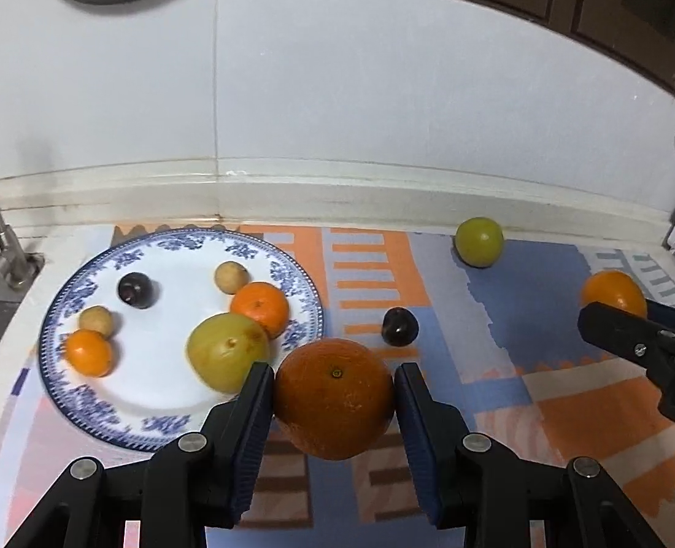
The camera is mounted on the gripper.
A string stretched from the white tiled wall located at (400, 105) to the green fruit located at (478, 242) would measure 152 millimetres.
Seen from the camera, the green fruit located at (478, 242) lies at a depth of 336 millimetres.
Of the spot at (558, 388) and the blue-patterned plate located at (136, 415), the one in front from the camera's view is the blue-patterned plate located at (136, 415).
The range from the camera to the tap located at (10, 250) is 268 millimetres.
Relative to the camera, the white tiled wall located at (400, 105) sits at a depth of 340 millimetres.
